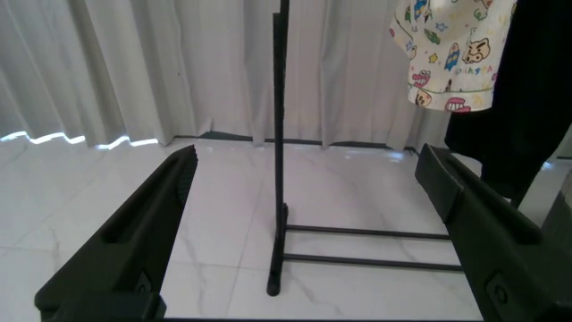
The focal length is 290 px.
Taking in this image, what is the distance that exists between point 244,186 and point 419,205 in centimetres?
76.4

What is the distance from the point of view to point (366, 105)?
5.127 ft

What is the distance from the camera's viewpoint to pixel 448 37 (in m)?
0.58

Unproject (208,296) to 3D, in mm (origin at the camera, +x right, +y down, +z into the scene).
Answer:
(-223, 395, 854)

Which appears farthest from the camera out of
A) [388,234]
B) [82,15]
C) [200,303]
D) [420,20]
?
[82,15]

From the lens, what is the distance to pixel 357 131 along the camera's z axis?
1642mm

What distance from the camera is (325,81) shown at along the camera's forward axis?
148.4 cm

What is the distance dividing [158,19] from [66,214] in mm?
956

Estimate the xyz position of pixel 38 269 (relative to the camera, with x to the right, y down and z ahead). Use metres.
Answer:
(-0.780, 0.341, 0.915)

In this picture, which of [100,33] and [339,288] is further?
[100,33]

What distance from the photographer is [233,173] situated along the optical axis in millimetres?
1399

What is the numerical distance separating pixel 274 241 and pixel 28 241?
0.87 meters

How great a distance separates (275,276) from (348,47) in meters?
1.12

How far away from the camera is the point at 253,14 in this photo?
1334 millimetres

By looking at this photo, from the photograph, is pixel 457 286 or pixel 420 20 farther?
pixel 457 286

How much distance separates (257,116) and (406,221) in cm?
90.2

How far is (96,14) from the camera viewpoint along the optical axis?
130.3 centimetres

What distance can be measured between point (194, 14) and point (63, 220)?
3.432 ft

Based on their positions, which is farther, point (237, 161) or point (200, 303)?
point (237, 161)

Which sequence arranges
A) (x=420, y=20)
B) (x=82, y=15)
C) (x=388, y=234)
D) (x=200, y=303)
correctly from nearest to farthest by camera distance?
(x=420, y=20) < (x=200, y=303) < (x=388, y=234) < (x=82, y=15)

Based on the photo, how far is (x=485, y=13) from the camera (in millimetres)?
506

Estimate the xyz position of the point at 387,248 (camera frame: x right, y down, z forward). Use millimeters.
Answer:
(366, 305, 1033)

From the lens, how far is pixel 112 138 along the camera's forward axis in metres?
1.60
